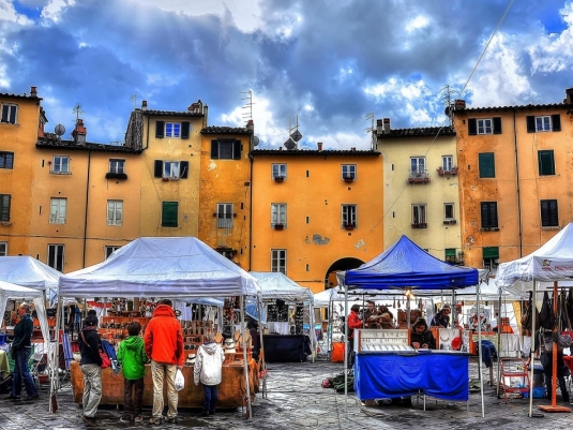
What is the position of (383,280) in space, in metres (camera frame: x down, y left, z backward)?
(1.17, -1.74, -11.13)

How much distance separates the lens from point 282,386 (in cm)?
1486

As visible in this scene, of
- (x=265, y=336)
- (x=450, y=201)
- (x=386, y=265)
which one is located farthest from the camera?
(x=450, y=201)

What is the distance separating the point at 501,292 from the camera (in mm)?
13346

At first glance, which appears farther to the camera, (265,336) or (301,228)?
(301,228)

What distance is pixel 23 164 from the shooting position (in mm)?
35104

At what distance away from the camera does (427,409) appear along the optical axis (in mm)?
11253

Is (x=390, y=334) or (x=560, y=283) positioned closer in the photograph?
(x=390, y=334)

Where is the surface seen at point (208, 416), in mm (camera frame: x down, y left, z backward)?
(3363, 1304, -10460)

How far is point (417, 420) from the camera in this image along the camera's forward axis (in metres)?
10.1

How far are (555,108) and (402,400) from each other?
28657 millimetres

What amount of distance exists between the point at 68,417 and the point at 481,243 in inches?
1129

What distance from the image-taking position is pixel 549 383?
12167 mm

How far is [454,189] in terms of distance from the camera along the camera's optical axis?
118 ft

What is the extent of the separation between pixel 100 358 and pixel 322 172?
28.1 metres

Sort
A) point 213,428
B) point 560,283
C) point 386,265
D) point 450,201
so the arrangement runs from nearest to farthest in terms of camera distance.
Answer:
point 213,428 → point 386,265 → point 560,283 → point 450,201

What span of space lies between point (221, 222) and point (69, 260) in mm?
8597

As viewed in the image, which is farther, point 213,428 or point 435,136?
point 435,136

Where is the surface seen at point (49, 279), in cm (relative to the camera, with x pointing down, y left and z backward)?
(175, 644, -1727)

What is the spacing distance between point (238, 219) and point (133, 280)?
1034 inches

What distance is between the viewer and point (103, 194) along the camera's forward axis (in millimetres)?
35928

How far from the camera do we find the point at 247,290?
416 inches

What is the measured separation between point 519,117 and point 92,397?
104 feet
